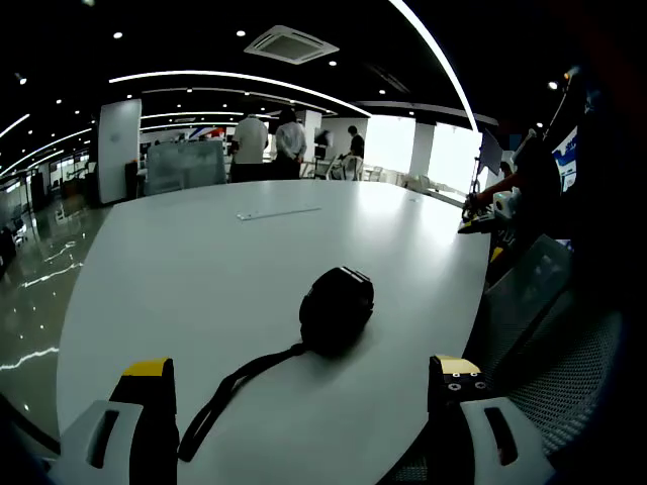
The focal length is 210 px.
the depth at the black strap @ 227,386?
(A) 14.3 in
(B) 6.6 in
B
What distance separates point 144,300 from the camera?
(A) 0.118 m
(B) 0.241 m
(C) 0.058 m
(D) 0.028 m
B
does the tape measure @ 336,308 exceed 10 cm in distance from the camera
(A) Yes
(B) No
A
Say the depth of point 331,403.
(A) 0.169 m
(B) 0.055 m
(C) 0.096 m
A
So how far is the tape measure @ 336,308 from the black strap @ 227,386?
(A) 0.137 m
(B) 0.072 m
A
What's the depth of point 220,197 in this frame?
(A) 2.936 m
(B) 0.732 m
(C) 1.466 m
B
